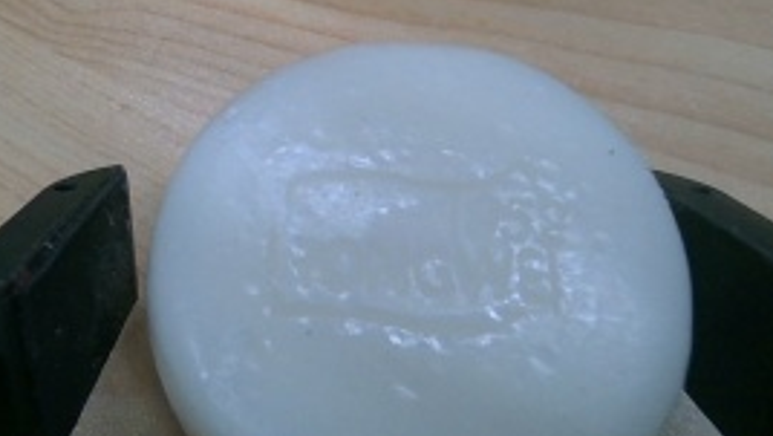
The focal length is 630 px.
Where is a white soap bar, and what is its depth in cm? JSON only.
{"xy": [422, 278], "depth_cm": 6.2}
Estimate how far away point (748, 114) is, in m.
0.12
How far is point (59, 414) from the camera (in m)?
0.07
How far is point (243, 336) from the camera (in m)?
0.06
